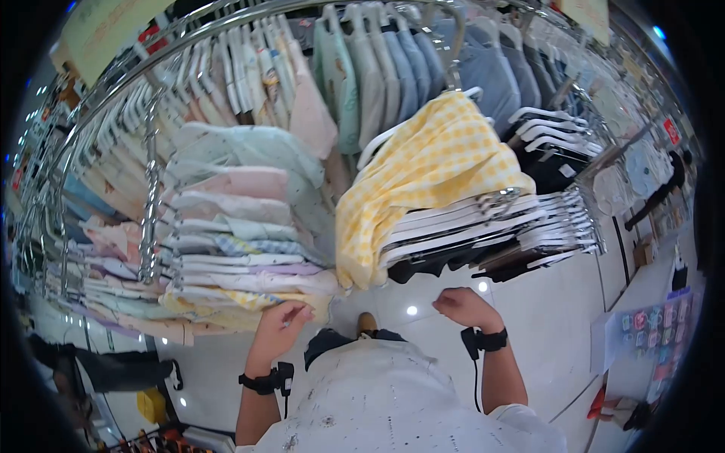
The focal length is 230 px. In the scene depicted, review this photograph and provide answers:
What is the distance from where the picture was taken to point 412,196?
32.1 cm

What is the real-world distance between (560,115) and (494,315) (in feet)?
1.769

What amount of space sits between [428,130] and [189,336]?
0.807m

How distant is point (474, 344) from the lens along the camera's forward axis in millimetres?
357

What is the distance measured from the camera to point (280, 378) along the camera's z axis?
1.083ft

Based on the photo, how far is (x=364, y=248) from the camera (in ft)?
1.056

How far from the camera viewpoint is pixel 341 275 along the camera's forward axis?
1.637ft

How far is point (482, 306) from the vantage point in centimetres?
36.8

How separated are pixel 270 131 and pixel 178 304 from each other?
405 millimetres

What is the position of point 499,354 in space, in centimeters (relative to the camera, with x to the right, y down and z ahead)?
(25.9, 25.0, 31.3)

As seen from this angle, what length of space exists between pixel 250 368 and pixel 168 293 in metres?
0.208

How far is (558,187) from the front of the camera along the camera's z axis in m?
0.459

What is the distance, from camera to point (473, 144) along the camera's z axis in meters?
0.273

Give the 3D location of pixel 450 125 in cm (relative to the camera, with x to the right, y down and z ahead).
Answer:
(12.2, -12.1, 27.3)

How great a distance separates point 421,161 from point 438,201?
7.3cm

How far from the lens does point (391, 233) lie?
34.1 cm

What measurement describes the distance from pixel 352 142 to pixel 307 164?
15.7 centimetres

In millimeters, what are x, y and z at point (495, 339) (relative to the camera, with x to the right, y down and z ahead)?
(248, 221, 324)
